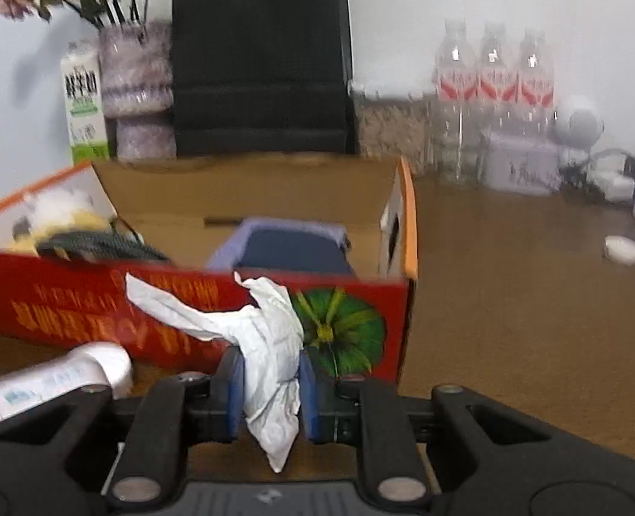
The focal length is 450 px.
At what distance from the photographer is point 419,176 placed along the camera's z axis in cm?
60.6

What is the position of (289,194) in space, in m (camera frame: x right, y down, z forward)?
(-0.026, -0.060, 0.424)

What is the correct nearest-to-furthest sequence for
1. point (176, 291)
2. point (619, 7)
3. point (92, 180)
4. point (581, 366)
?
point (176, 291) → point (581, 366) → point (92, 180) → point (619, 7)

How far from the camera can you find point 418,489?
0.058 meters

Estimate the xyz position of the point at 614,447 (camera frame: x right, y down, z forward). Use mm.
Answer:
(155, 96, 180)

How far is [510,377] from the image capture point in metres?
0.237

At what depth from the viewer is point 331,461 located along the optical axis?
18.9 centimetres

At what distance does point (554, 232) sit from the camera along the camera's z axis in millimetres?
430

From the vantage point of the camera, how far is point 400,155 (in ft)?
1.976

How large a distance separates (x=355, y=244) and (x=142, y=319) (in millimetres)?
218

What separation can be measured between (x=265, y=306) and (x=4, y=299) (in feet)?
0.677

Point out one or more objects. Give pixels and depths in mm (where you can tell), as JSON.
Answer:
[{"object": "crumpled white tissue", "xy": [265, 347], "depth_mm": 137}, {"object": "white bottle", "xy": [59, 383]}]

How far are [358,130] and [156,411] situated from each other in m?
0.565

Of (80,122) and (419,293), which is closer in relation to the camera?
(419,293)

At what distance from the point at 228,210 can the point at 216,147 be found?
0.233 meters

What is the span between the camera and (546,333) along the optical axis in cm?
27.4

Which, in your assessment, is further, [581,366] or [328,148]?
[328,148]

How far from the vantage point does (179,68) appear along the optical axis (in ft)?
1.965
